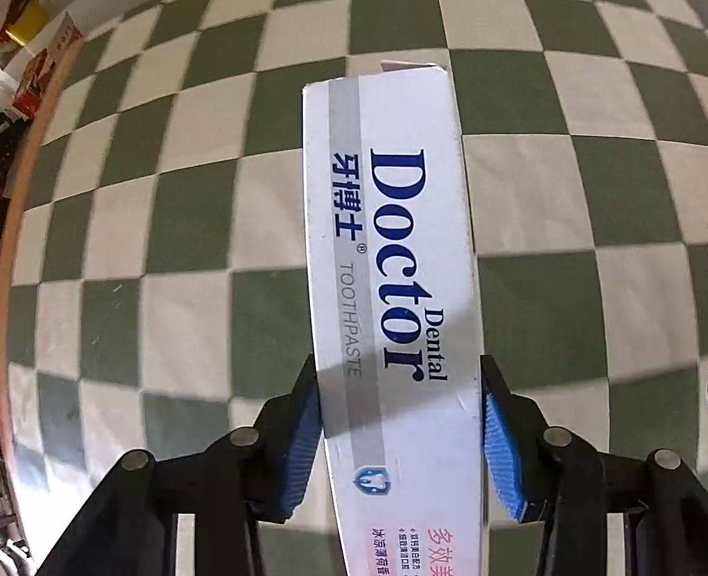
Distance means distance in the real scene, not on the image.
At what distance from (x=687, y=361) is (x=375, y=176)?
0.252 meters

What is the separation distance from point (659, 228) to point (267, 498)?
0.282 m

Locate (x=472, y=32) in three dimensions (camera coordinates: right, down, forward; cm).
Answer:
(9.3, -21.2, 25.3)

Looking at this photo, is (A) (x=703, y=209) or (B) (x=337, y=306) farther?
(A) (x=703, y=209)

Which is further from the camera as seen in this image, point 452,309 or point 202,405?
point 202,405

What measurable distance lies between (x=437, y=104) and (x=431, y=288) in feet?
0.174

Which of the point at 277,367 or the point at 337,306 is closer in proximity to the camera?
the point at 337,306

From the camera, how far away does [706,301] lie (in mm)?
188

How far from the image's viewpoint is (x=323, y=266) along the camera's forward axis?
0.356 ft

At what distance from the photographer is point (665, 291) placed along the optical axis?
196 millimetres

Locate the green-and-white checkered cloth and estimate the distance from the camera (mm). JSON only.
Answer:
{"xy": [583, 140], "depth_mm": 223}

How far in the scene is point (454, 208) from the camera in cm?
10.0

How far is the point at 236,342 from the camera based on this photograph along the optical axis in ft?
0.791

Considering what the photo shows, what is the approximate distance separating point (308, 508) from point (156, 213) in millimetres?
240

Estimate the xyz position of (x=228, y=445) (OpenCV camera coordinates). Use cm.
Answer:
(-2.8, 3.4, 7.6)

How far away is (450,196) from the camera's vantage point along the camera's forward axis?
0.100 metres

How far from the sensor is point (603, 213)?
0.699 feet

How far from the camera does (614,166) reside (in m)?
0.216
